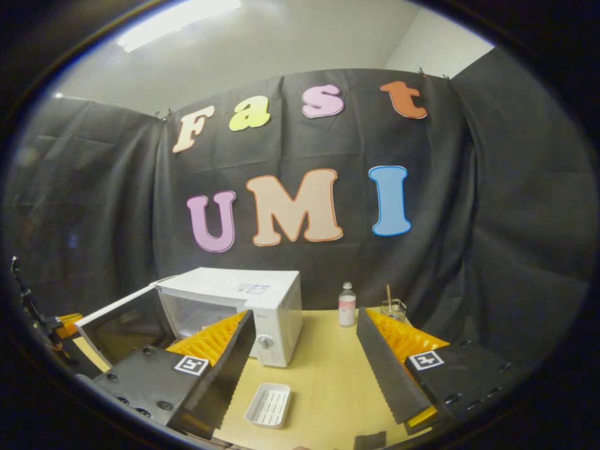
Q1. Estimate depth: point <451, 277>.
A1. 0.660 metres

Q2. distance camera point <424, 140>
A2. 0.645 metres

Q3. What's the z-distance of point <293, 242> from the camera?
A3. 0.780 metres

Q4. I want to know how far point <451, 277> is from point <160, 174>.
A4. 1.626 metres

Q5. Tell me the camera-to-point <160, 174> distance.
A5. 0.935 metres

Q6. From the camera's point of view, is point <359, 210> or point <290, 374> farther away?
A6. Point <359, 210>

